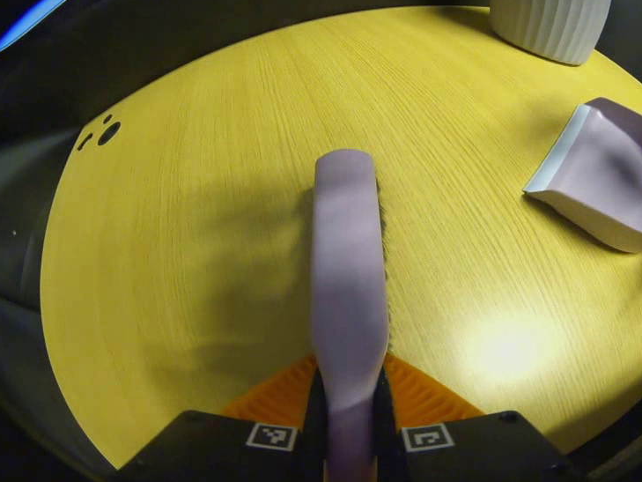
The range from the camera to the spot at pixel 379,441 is 7.3 cm.
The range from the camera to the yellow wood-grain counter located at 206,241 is 20.5 cm.
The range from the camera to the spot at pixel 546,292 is 13.8 cm.
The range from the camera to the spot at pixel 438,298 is 15.6 cm.
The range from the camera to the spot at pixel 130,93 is 33.5 cm.
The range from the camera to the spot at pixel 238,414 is 8.4 cm.
